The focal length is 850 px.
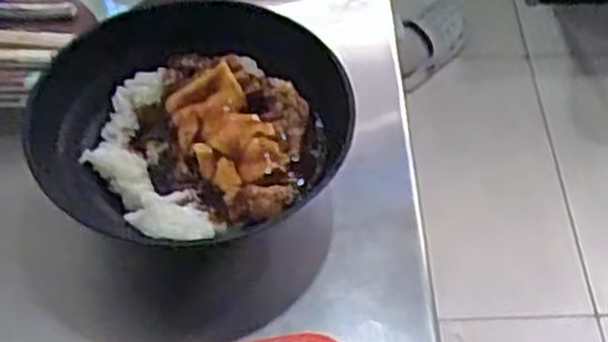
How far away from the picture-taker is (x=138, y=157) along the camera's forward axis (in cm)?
50.3

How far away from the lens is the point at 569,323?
135.3 cm

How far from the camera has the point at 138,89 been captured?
0.527 metres

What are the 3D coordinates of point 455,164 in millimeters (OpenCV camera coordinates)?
(302, -12, 1684)

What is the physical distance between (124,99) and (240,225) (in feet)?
0.397

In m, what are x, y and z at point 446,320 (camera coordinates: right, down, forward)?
(0.233, 0.245, 1.371)

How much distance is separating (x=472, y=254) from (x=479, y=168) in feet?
0.772

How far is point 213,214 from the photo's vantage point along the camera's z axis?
1.547 feet

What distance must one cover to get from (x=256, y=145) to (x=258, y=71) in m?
0.058

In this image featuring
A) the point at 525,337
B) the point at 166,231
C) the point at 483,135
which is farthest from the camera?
the point at 483,135

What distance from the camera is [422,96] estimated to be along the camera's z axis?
1.700 meters

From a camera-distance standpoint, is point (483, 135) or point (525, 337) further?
point (483, 135)

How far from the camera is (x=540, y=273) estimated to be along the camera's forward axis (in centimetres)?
147.7

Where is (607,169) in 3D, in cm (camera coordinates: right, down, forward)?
(56.1, -0.2, 154.7)

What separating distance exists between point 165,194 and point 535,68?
133.9cm

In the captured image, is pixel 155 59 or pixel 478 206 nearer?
pixel 155 59

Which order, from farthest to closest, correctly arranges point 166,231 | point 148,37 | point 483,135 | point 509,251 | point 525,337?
point 483,135, point 509,251, point 525,337, point 148,37, point 166,231

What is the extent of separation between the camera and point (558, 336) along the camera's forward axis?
1345mm

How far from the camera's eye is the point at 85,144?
0.507 meters

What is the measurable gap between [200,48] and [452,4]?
1235 mm

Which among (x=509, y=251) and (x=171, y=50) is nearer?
(x=171, y=50)

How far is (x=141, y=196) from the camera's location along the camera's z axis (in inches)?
19.15

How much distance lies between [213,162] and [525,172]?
4.300ft
